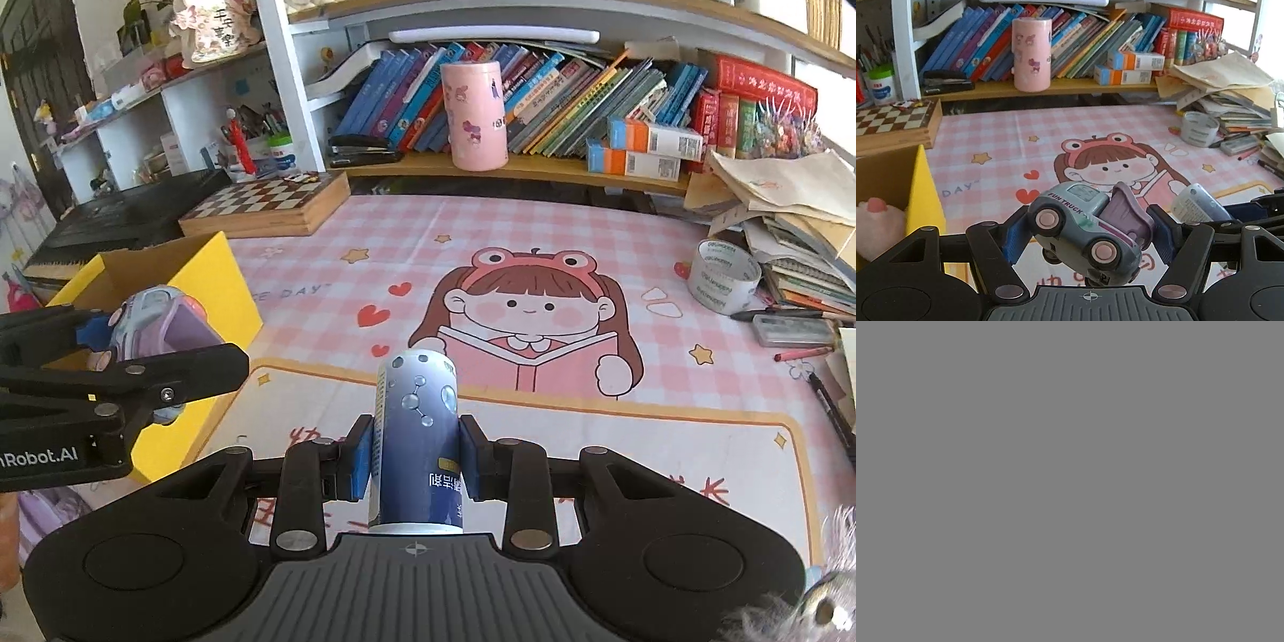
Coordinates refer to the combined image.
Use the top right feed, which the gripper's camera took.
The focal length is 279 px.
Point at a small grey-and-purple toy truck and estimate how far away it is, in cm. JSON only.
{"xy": [1084, 234], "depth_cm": 10.9}
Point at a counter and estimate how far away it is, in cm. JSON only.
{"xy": [1001, 132], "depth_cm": 51.9}
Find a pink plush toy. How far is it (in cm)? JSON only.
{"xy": [873, 227], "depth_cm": 19.5}
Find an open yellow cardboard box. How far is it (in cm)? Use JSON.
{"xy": [921, 183], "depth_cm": 22.5}
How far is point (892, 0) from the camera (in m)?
0.40
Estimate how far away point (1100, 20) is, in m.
0.65
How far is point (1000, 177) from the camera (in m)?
0.40
